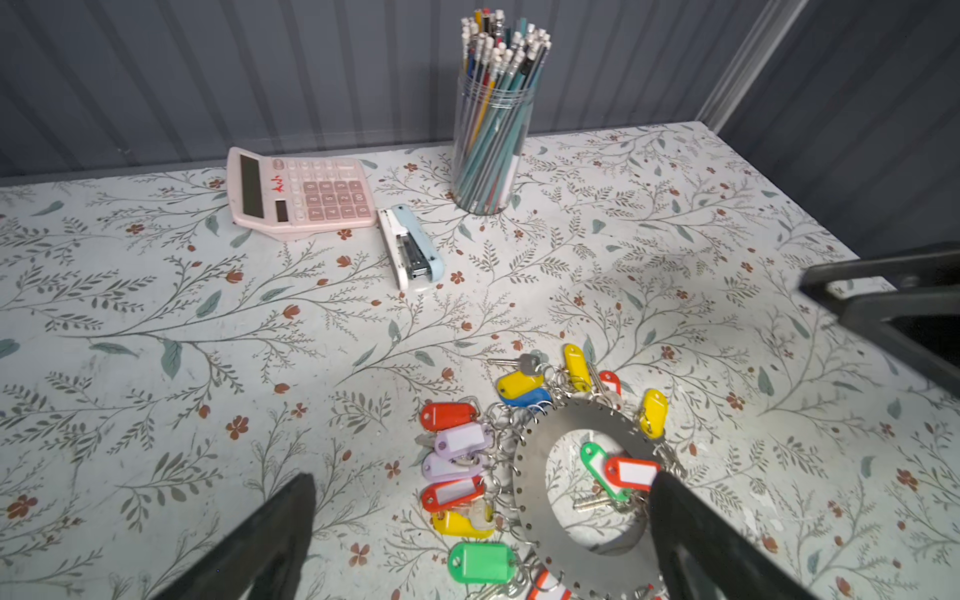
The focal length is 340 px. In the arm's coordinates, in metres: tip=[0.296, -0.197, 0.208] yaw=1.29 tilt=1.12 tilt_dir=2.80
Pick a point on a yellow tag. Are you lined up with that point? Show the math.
Yellow tag: pixel (651, 419)
Going straight down, the gripper lands at: (444, 546)
Offset right in the picture ≈ 0.189 m
Offset up in the picture ≈ 0.090 m
Picture right, in the arm's axes = (cos(yaw), sin(yaw)) = (cos(1.29), sin(1.29)) = (0.277, 0.961)
Picture up, in the arm's axes = (-sin(yaw), cos(yaw)) = (-0.961, 0.277)
Move = offset right * picture right + offset up * picture up = 0.189 * (0.277, 0.961) + 0.090 * (-0.961, 0.277) = (-0.034, 0.207) m
Goal = tip + move = (0.296, -0.197) + (-0.034, 0.207) = (0.262, 0.010) m
Length of the move = sqrt((-0.034)^2 + 0.207^2) = 0.210 m
Lined up (within 0.02 m)? 0.210 >= 0.02, so no
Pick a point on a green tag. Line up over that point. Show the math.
Green tag: pixel (478, 563)
Going straight down, the gripper lands at: (444, 546)
Offset right in the picture ≈ 0.025 m
Offset up in the picture ≈ -0.010 m
Picture right, in the arm's axes = (cos(yaw), sin(yaw)) = (cos(1.29), sin(1.29)) = (0.277, 0.961)
Picture up, in the arm's axes = (-sin(yaw), cos(yaw)) = (-0.961, 0.277)
Move = offset right * picture right + offset up * picture up = 0.025 * (0.277, 0.961) + (-0.010) * (-0.961, 0.277) = (0.017, 0.021) m
Goal = tip + move = (0.296, -0.197) + (0.017, 0.021) = (0.313, -0.176) m
Length of the move = sqrt(0.017^2 + 0.021^2) = 0.027 m
Lined up already (within 0.02 m)? 0.027 >= 0.02, so no
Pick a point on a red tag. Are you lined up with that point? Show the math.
Red tag: pixel (441, 415)
Going straight down, the gripper lands at: (444, 546)
Offset right in the picture ≈ -0.007 m
Offset up in the picture ≈ 0.089 m
Picture right, in the arm's axes = (cos(yaw), sin(yaw)) = (cos(1.29), sin(1.29)) = (0.277, 0.961)
Picture up, in the arm's axes = (-sin(yaw), cos(yaw)) = (-0.961, 0.277)
Move = offset right * picture right + offset up * picture up = -0.007 * (0.277, 0.961) + 0.089 * (-0.961, 0.277) = (-0.087, 0.018) m
Goal = tip + move = (0.296, -0.197) + (-0.087, 0.018) = (0.209, -0.179) m
Length of the move = sqrt((-0.087)^2 + 0.018^2) = 0.089 m
Lined up (within 0.02 m)? 0.089 >= 0.02, so no
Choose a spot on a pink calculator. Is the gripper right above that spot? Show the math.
Pink calculator: pixel (298, 196)
Going straight down, the gripper lands at: (444, 546)
Offset right in the picture ≈ -0.185 m
Offset up in the picture ≈ 0.308 m
Picture right, in the arm's axes = (cos(yaw), sin(yaw)) = (cos(1.29), sin(1.29)) = (0.277, 0.961)
Picture up, in the arm's axes = (-sin(yaw), cos(yaw)) = (-0.961, 0.277)
Move = offset right * picture right + offset up * picture up = -0.185 * (0.277, 0.961) + 0.308 * (-0.961, 0.277) = (-0.347, -0.092) m
Goal = tip + move = (0.296, -0.197) + (-0.347, -0.092) = (-0.051, -0.289) m
Length of the move = sqrt((-0.347)^2 + (-0.092)^2) = 0.359 m
Lined up (within 0.02 m)? 0.359 >= 0.02, so no
